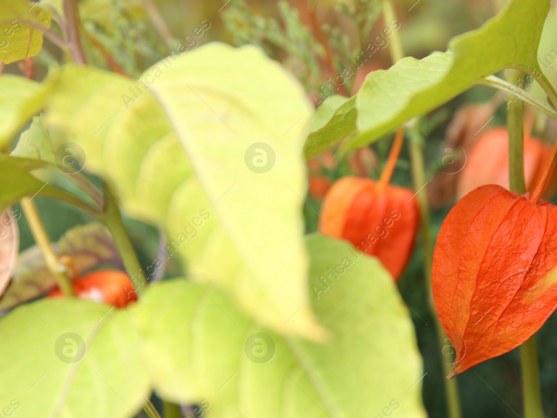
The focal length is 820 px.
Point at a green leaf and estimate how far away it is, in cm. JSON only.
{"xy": [206, 166], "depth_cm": 16.7}
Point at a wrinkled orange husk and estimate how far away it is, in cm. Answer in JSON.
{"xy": [499, 271], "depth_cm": 21.6}
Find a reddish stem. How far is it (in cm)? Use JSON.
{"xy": [549, 168], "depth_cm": 21.7}
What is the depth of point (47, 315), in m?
0.20
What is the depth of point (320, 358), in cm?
18.2
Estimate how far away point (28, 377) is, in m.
0.19
